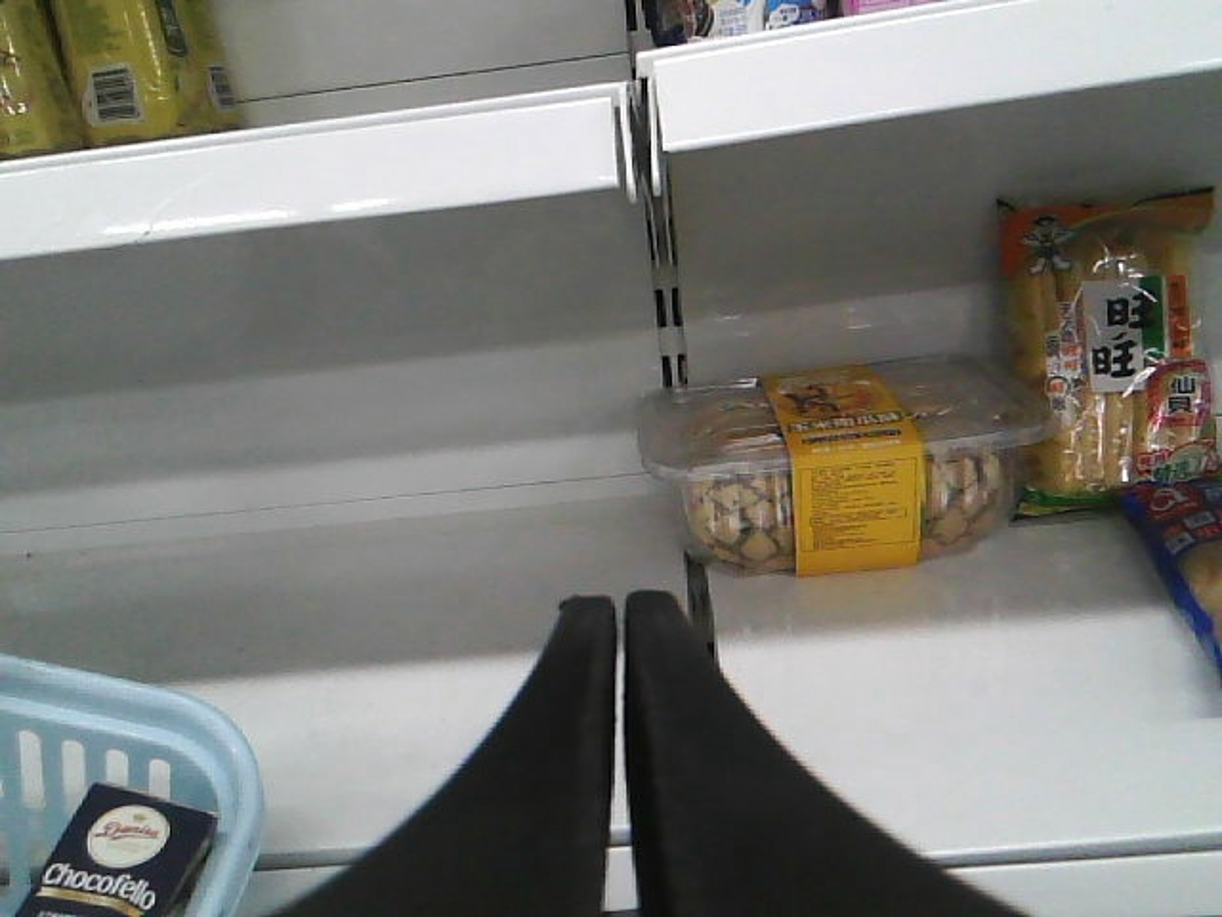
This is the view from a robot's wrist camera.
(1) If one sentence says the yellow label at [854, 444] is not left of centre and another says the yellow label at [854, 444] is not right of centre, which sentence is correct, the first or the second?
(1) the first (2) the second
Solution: 1
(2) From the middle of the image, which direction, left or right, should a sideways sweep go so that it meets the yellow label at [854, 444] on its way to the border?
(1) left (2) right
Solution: 2
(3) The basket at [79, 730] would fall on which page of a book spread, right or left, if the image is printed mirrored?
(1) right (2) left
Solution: 1
